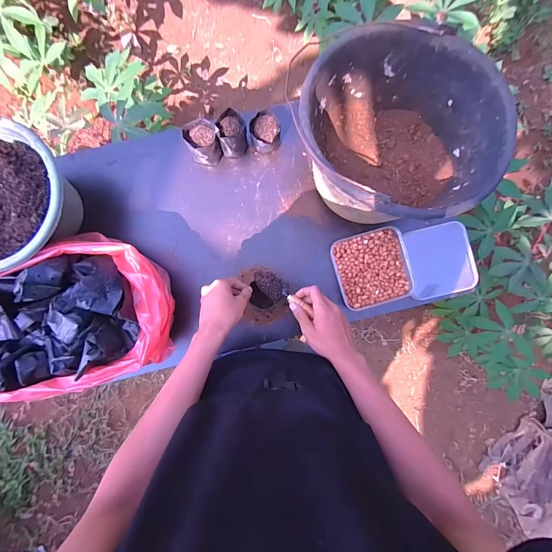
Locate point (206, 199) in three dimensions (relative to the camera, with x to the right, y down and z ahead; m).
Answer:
(-0.153, -0.169, 0.688)

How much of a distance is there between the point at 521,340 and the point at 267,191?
911 millimetres

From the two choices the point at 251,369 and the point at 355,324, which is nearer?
the point at 251,369

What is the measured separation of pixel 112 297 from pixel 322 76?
502 millimetres

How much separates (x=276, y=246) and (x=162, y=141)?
33.7 cm

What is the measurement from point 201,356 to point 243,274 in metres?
0.256

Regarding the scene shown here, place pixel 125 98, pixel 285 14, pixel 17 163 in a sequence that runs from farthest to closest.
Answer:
1. pixel 285 14
2. pixel 125 98
3. pixel 17 163

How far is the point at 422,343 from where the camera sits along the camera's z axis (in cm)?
143.5

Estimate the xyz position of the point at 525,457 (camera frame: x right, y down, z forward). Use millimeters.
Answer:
(1181, 858, 1486)

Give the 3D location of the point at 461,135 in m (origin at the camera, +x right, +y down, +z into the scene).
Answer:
(0.331, -0.251, 0.561)

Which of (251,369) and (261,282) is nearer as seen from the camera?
(251,369)

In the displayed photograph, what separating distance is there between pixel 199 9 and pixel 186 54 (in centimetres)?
21.0

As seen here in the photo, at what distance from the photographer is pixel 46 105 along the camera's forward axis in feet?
3.681

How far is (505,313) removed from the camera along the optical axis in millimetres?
957

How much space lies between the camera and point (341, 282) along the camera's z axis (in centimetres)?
65.0

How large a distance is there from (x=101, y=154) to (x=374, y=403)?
723 mm

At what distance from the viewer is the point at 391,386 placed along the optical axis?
4.710 feet

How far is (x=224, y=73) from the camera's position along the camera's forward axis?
4.720ft

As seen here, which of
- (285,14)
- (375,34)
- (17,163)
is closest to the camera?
(375,34)

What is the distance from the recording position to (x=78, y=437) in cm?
138.0

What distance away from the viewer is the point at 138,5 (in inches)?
57.22

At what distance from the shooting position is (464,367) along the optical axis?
1457 millimetres

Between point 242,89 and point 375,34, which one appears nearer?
point 375,34
